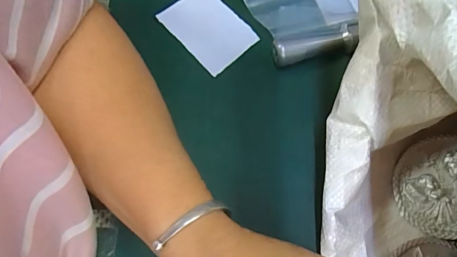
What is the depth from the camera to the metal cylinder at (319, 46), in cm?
29.9
